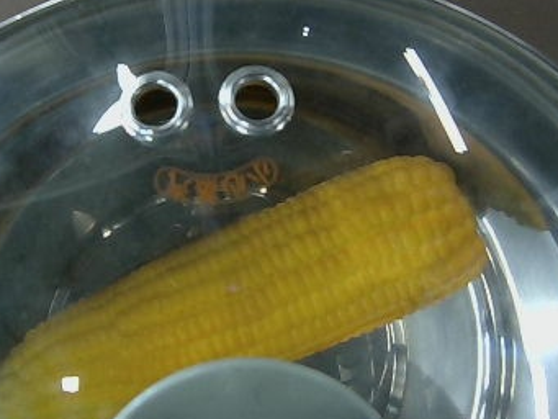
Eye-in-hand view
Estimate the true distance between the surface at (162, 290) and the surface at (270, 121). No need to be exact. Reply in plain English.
About 63 mm apart.
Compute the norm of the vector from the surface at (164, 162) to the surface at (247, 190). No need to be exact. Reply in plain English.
It's about 31 mm.
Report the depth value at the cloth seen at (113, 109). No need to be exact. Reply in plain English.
This photo doesn't show any cloth.
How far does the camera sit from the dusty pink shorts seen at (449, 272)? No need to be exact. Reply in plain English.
I can't tell, because I don't see any dusty pink shorts.
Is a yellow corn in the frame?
yes
